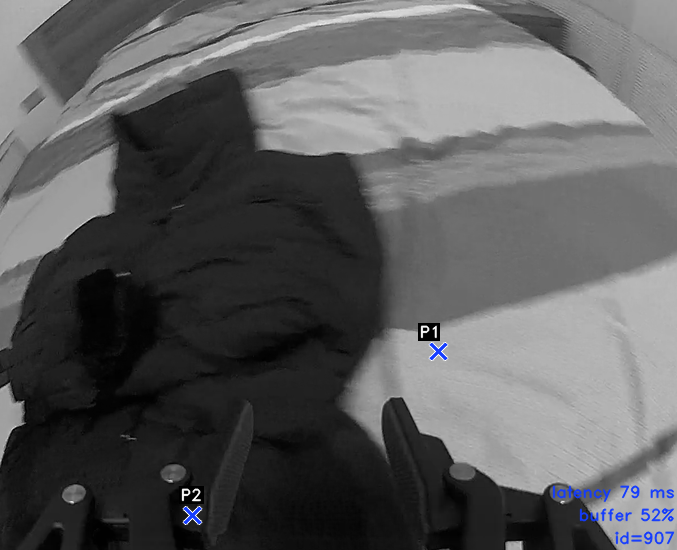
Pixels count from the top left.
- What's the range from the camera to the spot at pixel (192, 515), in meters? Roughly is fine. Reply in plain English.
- Somewhere near 0.06 meters.
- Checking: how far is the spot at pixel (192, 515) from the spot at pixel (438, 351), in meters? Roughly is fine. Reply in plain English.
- Around 0.26 meters, point to point.
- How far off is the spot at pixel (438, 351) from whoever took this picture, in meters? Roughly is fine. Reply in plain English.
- Somewhere near 0.29 meters.
